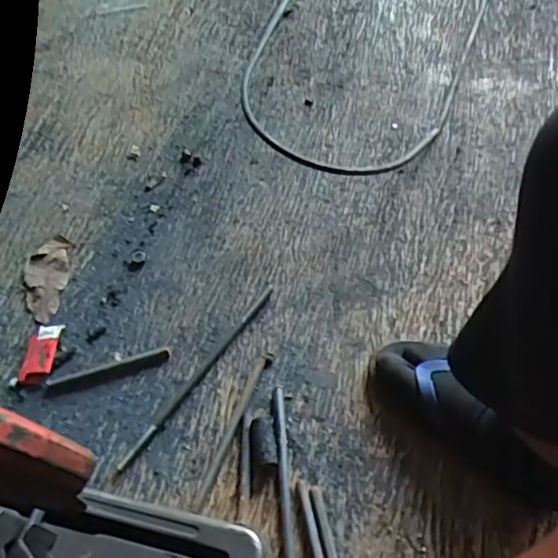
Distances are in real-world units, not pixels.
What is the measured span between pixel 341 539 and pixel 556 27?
98.8 centimetres

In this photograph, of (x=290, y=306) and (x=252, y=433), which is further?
(x=290, y=306)

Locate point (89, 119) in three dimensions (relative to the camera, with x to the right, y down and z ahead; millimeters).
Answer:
(-345, -290, 1032)

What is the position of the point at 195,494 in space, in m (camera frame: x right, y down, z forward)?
(-0.095, 0.246, 0.647)

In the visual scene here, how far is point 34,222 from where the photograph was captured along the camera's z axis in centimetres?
89.4

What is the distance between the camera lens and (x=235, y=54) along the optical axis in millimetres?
1108

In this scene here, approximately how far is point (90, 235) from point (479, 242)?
578 millimetres

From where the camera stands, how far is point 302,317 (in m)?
0.763

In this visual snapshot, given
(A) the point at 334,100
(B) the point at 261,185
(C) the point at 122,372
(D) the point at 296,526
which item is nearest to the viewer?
(D) the point at 296,526

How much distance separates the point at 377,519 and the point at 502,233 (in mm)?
435

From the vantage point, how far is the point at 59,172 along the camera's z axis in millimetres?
961

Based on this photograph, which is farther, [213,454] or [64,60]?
[64,60]

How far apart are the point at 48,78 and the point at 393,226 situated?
76.1 centimetres

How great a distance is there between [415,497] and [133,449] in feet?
1.079

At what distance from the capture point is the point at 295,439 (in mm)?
673

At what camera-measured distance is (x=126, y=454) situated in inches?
26.72

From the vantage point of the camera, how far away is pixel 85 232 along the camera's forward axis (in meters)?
0.876

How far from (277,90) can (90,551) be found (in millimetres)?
792

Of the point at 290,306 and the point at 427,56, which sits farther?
the point at 427,56

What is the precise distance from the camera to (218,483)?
652mm

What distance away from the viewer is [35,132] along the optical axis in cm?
102.2

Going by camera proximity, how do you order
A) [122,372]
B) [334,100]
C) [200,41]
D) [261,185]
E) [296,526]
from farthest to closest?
[200,41], [334,100], [261,185], [122,372], [296,526]

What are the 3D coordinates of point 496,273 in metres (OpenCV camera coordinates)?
(0.298, -0.008, 0.777)
